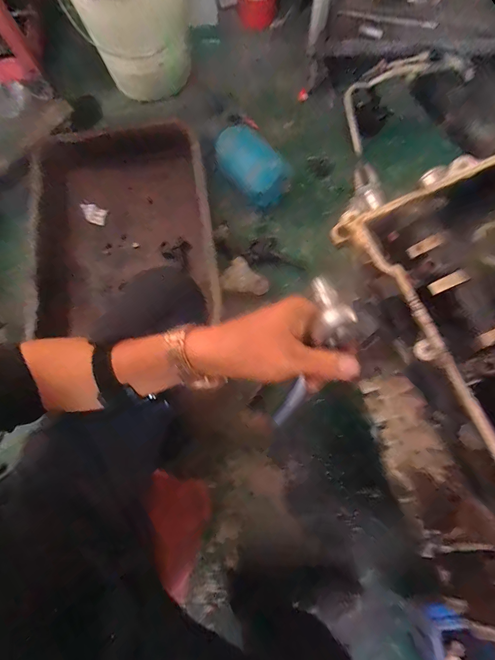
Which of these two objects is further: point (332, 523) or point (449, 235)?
point (332, 523)

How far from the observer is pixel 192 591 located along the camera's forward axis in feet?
2.15

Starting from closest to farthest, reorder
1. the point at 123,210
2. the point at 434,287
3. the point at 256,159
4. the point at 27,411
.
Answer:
1. the point at 434,287
2. the point at 27,411
3. the point at 256,159
4. the point at 123,210

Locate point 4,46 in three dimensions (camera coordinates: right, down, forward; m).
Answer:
(-0.651, -0.760, 0.868)

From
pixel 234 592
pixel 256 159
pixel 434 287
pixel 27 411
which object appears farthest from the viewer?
pixel 256 159

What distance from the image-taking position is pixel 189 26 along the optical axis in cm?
91.0

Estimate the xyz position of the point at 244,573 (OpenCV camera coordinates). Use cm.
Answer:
(-0.7, 50.8, 67.7)

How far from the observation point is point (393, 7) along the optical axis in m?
0.88

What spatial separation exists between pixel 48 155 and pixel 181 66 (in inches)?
18.33

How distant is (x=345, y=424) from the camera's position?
744 mm

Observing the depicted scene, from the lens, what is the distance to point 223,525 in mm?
705

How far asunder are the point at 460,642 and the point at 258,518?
0.41 meters

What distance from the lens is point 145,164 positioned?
2.993 ft

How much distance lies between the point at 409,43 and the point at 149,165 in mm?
774

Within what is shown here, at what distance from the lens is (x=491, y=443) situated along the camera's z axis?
24.2 centimetres

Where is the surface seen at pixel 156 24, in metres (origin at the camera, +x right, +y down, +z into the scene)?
(-0.228, -0.762, 0.809)

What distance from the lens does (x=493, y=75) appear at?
90.1 cm

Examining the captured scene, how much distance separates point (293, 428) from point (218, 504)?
9.21 inches

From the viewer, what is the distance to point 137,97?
966 millimetres

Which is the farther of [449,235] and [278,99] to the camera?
[278,99]

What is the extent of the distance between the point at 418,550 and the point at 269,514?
297 mm

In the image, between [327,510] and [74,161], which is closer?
[327,510]

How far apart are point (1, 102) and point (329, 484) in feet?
4.55
